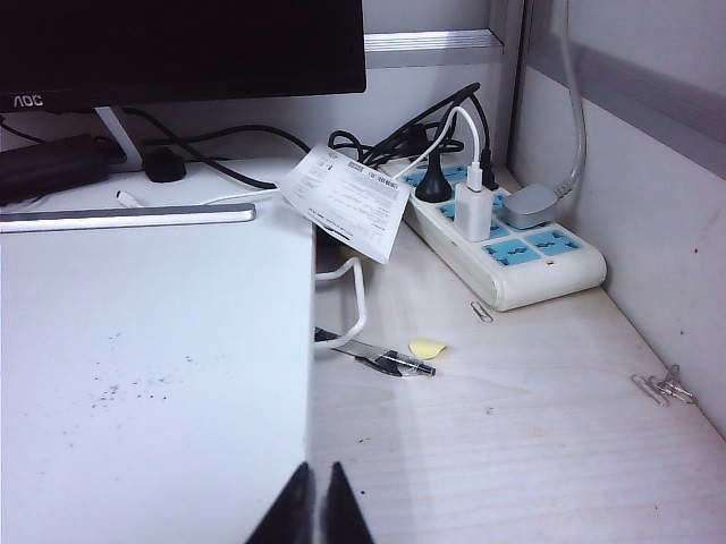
Query: Range to point 626,162? A rough figure will do. Don't use digits.
Result: thirty-seven centimetres
Query: For point 355,129 and point 100,255, whose distance to the camera is larger?
Result: point 355,129
Query: What's the 3D distance point 439,304 to point 199,25? A rough figure will do. Don't use digits.
Result: twenty-nine centimetres
Query: how far is it point 100,255 to point 355,129
A rough figure will do. Don't use digits.
Result: thirty-three centimetres
Query: What's the straight distance from point 626,162 over to point 478,68? A rough figure will do. Don't use digits.
Result: twenty-seven centimetres
Query: Point 439,304 or point 480,19: which one is nearer the camera?
Result: point 439,304
Query: Need to know how much deeper point 478,68 is than point 199,25. A rough figure will do. Don't use digits.
Result: nineteen centimetres
